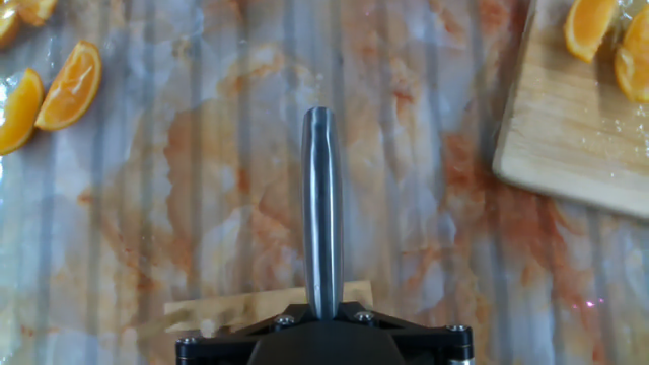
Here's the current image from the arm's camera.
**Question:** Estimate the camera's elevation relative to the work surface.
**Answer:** The lens's height over the work surface is 37.1 cm.

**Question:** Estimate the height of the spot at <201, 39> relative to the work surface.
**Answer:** Relative to the work surface, the height of the spot at <201, 39> is 0.0 cm.

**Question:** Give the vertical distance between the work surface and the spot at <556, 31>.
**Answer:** Measured up from the work surface, the spot at <556, 31> is at 1.7 cm.

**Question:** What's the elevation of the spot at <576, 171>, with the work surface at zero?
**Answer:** Measured up from the work surface, the spot at <576, 171> is at 1.7 cm.

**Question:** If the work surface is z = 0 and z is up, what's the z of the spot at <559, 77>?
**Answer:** Measured up from the work surface, the spot at <559, 77> is at 1.7 cm.

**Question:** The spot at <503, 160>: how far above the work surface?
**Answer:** The spot at <503, 160> is 1.7 cm above the work surface.

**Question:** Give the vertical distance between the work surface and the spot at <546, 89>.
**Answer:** Measured up from the work surface, the spot at <546, 89> is at 1.7 cm.

